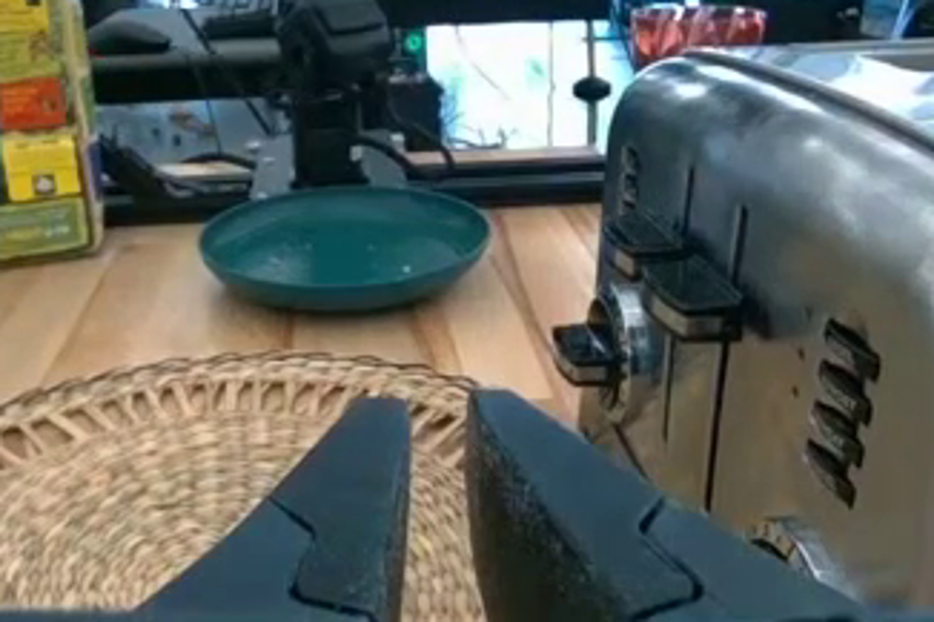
How far to the left or right of where the gripper is pointing is the chrome toaster? (Unit: millimetres)
101 millimeters right
Where along the depth axis is the chrome toaster, counting from the camera? (Unit: millimetres)
about 181 millimeters
